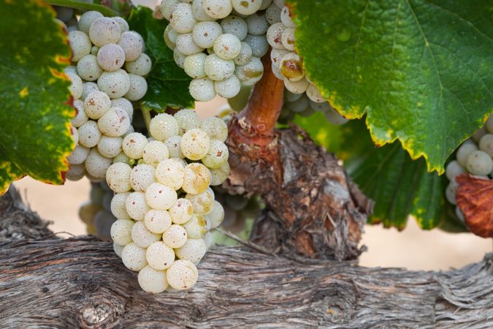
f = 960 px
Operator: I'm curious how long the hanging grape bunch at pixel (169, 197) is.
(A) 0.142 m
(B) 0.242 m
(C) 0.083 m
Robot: C
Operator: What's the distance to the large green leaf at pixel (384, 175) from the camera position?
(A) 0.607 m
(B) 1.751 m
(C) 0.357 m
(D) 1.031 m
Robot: A
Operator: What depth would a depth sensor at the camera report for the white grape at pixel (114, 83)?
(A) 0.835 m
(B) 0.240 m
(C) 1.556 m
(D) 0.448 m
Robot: D
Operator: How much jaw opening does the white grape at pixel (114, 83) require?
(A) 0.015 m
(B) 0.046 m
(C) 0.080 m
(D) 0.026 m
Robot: A
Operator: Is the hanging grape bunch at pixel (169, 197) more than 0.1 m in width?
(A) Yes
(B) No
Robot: B
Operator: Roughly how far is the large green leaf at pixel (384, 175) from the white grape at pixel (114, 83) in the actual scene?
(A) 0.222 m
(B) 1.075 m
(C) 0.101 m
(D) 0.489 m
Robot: A
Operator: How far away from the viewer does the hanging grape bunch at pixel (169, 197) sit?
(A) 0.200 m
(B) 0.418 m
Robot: B
